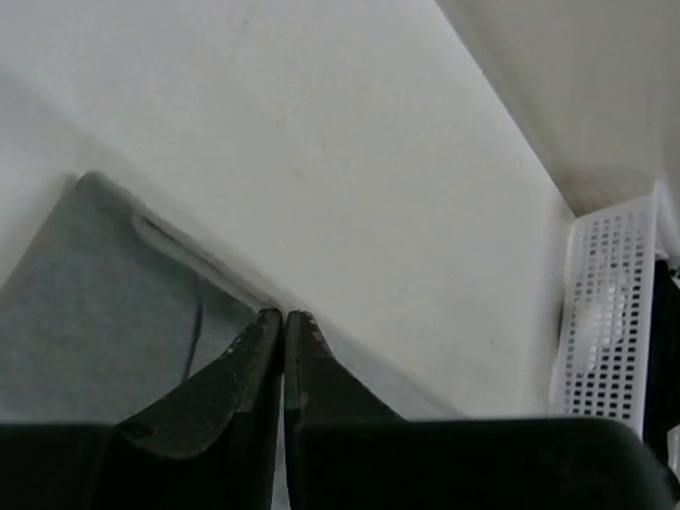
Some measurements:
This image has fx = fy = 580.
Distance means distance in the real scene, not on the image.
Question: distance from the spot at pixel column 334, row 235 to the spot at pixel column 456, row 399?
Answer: 219 mm.

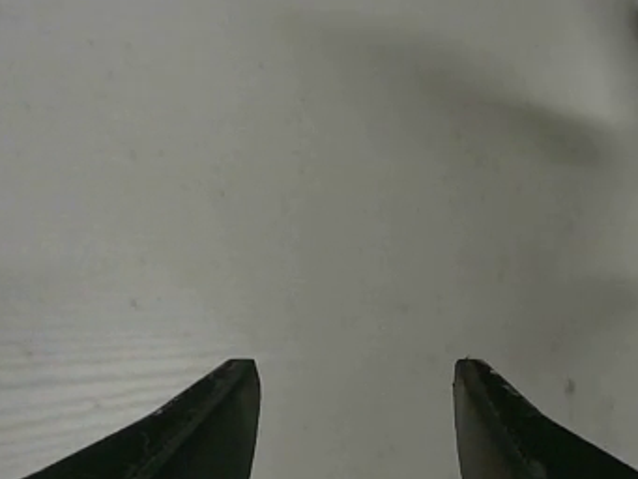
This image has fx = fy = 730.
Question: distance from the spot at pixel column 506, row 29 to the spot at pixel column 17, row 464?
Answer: 404 mm.

